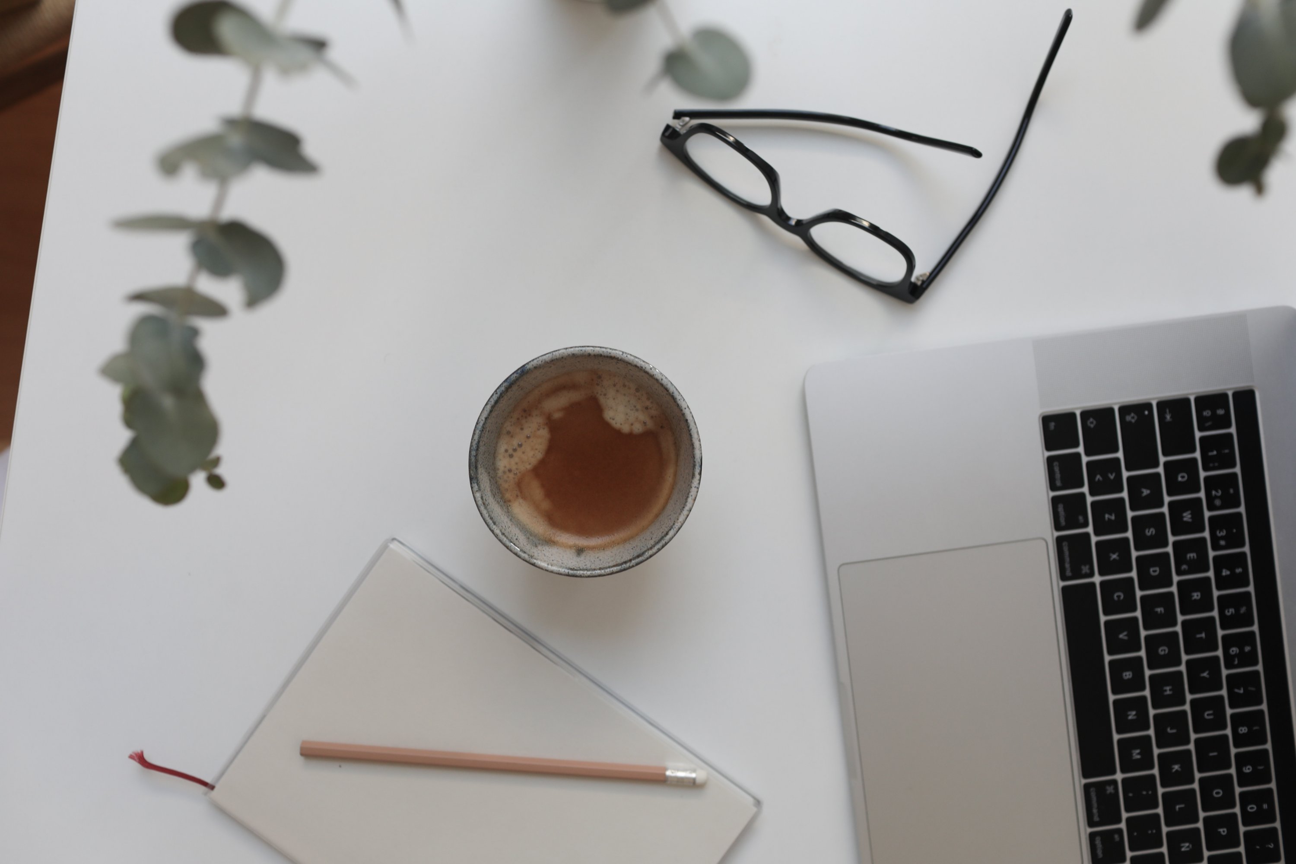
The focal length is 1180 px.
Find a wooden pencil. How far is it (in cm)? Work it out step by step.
Pixel: (503, 764)
Edge pixels: (301, 749), (705, 776)
Size in the image = sqrt((705 - 301)^2 + (776 - 749)^2) = 405 px
Real size ≈ 19.3 cm
Distance from the camera = focal length * real size / size in the image = 1180 * 19.3 / 405 = 56.2 cm
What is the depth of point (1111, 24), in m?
0.57
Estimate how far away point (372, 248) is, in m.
0.57
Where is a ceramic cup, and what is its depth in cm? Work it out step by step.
Pixel: (567, 553)
Edge pixels: (473, 493), (696, 431)
Size in the image = sqrt((696 - 473)^2 + (493 - 431)^2) = 231 px
Real size ≈ 10.3 cm
Distance from the camera = focal length * real size / size in the image = 1180 * 10.3 / 231 = 52.6 cm
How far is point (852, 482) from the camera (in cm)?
55.6
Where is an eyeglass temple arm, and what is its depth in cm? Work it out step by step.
Pixel: (822, 118)
Edge pixels: (677, 110), (980, 152)
Size in the image = sqrt((980 - 677)^2 + (152 - 110)^2) = 306 px
Real size ≈ 14.7 cm
Distance from the camera = focal length * real size / size in the image = 1180 * 14.7 / 306 = 56.7 cm
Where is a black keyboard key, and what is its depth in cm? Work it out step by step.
Pixel: (1087, 680)
Edge pixels: (1077, 584), (1098, 776)
Size in the image = sqrt((1098 - 1077)^2 + (776 - 584)^2) = 193 px
Real size ≈ 9.0 cm
Distance from the camera = focal length * real size / size in the image = 1180 * 9.0 / 193 = 55.0 cm
